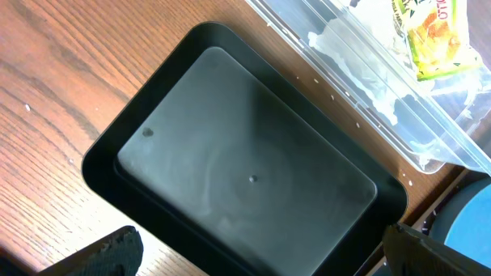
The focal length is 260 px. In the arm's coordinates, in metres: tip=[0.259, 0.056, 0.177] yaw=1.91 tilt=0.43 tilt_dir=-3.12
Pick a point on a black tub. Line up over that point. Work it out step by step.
Black tub: at (222, 161)
Spot straight below the gripper: (235, 168)
Error right in the picture ~ -0.014 m
Error up in the picture ~ 0.008 m
Picture right, in the arm's axes = (cos(yaw), sin(yaw)) = (cos(1.91), sin(1.91)) = (-0.333, 0.943)
Picture up, in the arm's axes = (-sin(yaw), cos(yaw)) = (-0.943, -0.333)
Move = error right * picture right + error up * picture up = -0.014 * (-0.333, 0.943) + 0.008 * (-0.943, -0.333) = (-0.003, -0.016) m
Target = tip + move = (0.259, 0.056) + (-0.003, -0.016) = (0.256, 0.040) m
Length of the move = sqrt((-0.003)**2 + (-0.016)**2) = 0.016 m
Lined up before the move (within 0.02 m)? 0.016 < 0.02, so yes
